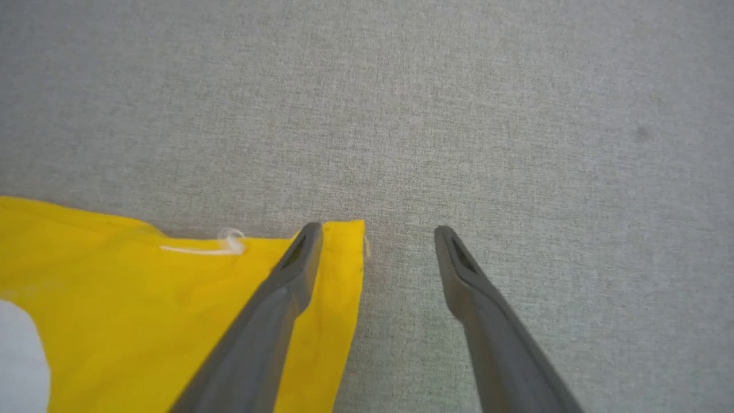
What's the straight distance from the spot at (558, 256) over to the spot at (443, 193) in cm? A rough figure will do.
Answer: 6
i need the depth for the spot at (558, 256)
Report lengths in cm. A rough figure will do.
Answer: 13
Which is at a greater distance from the camera, the spot at (507, 363) or the spot at (560, 112)?
Answer: spot at (560, 112)
Find the distance between the spot at (560, 112) and the spot at (507, 363). Report lengths in cm. A rough figure will do.
Answer: 14
